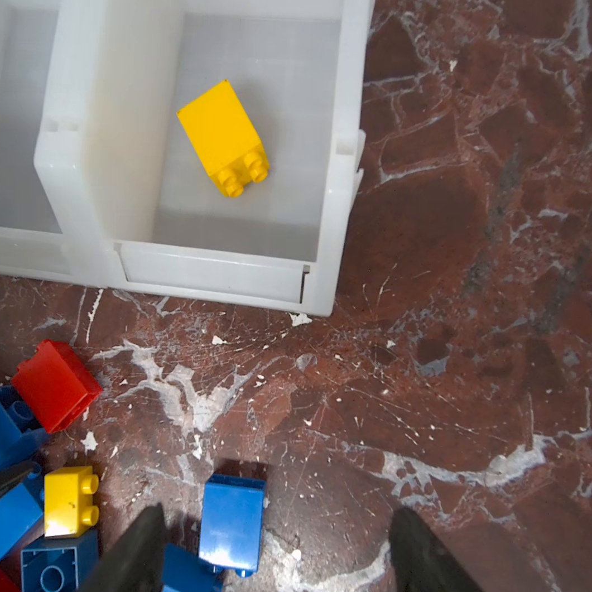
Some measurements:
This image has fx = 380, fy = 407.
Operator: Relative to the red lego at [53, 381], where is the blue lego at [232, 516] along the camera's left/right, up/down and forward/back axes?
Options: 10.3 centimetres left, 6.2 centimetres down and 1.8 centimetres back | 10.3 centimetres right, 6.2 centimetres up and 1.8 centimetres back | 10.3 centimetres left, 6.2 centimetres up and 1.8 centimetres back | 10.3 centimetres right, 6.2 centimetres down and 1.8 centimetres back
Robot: 10.3 centimetres right, 6.2 centimetres down and 1.8 centimetres back
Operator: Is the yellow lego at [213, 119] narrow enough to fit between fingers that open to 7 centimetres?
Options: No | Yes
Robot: Yes
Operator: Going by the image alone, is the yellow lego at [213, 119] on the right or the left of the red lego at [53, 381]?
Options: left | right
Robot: right
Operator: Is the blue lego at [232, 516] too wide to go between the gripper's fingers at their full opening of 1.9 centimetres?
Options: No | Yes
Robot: Yes
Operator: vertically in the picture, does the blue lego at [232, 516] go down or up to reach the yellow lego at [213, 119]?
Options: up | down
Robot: up
